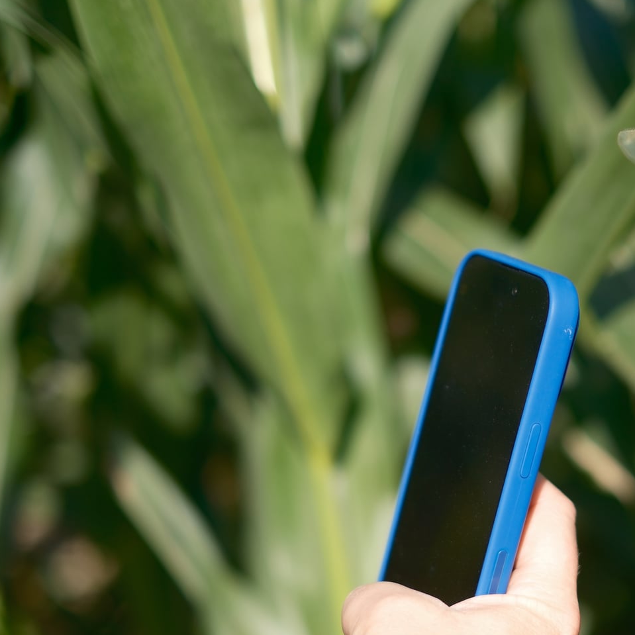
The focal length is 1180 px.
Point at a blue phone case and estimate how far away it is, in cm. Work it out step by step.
Position in the image: (528, 424)
Endpoints: (477, 592), (544, 269)
Apparent span = √((544 − 477)² + (592 − 269)²) = 330 px
Real span ≈ 11.8 cm
Depth = focal length × real span ÷ apparent span = 1180 × 11.8 ÷ 330 = 42.2 cm
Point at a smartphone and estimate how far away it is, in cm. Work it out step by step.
Position in the image: (482, 427)
Endpoints: (439, 597), (526, 264)
Apparent span = √((526 − 439)² + (597 − 264)²) = 344 px
Real span ≈ 13.2 cm
Depth = focal length × real span ÷ apparent span = 1180 × 13.2 ÷ 344 = 45.3 cm
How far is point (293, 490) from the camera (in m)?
0.613
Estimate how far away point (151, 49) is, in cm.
47.3
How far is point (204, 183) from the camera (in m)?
0.503
